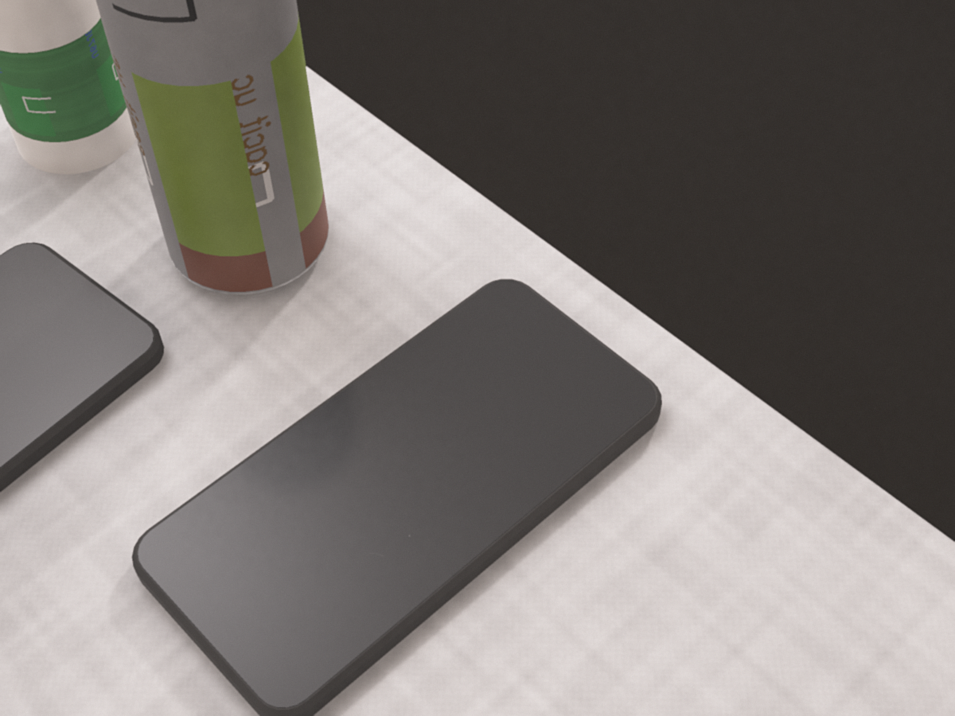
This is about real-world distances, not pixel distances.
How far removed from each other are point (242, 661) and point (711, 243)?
0.428 m

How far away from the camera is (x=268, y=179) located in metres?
0.390

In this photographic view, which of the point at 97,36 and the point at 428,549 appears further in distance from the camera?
the point at 97,36

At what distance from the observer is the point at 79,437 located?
0.396 meters

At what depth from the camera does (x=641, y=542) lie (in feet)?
1.219

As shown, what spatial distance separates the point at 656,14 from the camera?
63.4cm

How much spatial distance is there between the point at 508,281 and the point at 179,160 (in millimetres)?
108

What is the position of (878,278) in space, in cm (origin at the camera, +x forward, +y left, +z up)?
(62.3, -18.8, 3.7)

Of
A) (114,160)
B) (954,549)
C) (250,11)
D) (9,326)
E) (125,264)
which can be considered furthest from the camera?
(114,160)

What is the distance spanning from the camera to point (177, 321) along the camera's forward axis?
0.423 metres

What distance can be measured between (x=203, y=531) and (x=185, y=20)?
136mm

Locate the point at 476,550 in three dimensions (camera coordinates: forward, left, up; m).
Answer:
(0.361, 0.000, -0.052)

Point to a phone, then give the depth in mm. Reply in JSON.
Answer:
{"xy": [392, 496], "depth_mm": 372}

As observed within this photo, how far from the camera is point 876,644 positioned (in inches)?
13.85

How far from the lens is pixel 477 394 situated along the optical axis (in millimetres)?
393

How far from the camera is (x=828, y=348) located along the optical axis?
0.681 meters

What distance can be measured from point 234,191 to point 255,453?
0.076 metres

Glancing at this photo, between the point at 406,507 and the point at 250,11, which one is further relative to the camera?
the point at 406,507
